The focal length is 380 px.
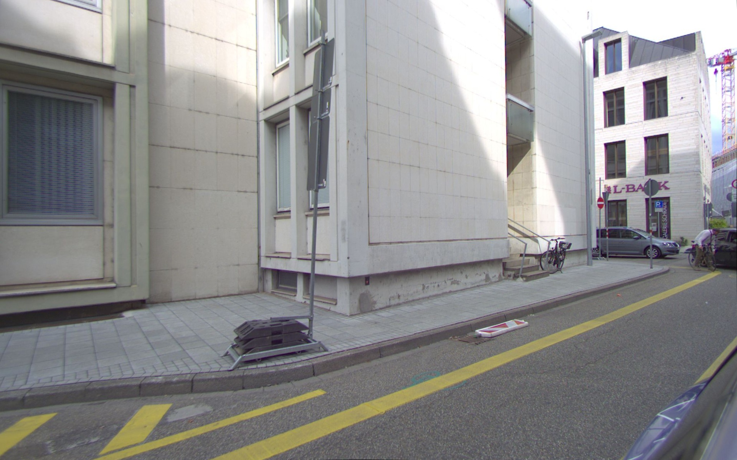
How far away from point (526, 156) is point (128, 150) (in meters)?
10.9

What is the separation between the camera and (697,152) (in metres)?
24.0

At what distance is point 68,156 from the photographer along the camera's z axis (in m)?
6.62

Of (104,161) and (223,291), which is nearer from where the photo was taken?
(104,161)

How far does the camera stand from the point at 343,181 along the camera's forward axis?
6568mm

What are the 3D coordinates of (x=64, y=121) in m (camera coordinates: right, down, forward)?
(-5.41, -1.82, 6.90)

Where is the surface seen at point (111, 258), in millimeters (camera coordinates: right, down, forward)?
(-4585, 566, 6917)

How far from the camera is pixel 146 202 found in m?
6.97

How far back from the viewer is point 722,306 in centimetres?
724

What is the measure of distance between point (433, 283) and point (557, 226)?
6839mm

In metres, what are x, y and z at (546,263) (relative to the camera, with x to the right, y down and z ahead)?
(5.90, 1.19, 12.30)

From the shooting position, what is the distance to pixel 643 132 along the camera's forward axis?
26078 mm

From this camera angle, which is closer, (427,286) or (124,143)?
(124,143)

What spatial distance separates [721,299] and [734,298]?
0.47 metres

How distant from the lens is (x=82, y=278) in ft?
21.8

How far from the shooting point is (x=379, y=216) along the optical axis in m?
7.05

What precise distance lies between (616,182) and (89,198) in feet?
101

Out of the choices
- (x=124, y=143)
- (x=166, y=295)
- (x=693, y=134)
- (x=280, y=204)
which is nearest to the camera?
(x=124, y=143)

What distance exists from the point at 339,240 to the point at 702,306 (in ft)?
23.1

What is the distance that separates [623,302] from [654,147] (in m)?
28.6

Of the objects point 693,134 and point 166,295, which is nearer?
point 166,295

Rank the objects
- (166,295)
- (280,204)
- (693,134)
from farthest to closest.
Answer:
(693,134) → (280,204) → (166,295)

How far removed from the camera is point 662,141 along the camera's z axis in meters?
25.7
